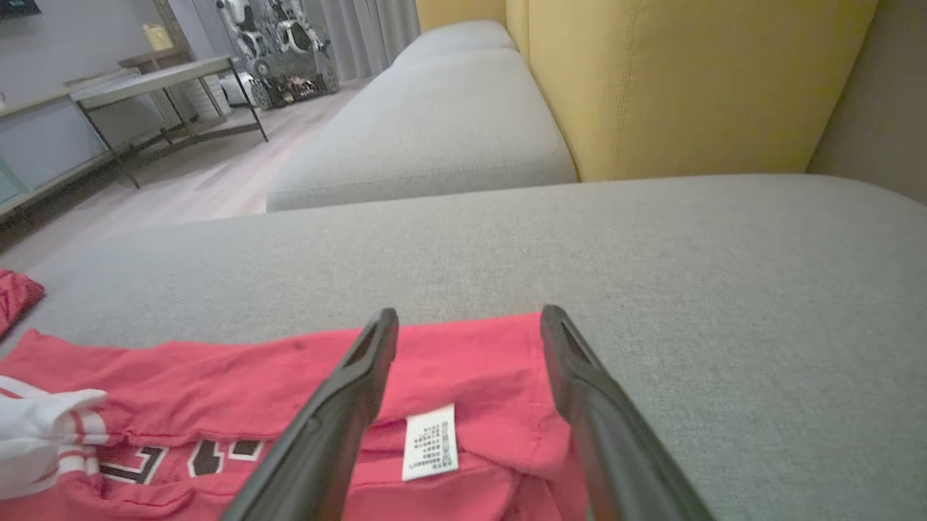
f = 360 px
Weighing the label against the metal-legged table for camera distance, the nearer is the label.
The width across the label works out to 25 millimeters.
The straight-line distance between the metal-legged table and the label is 2357 millimeters.
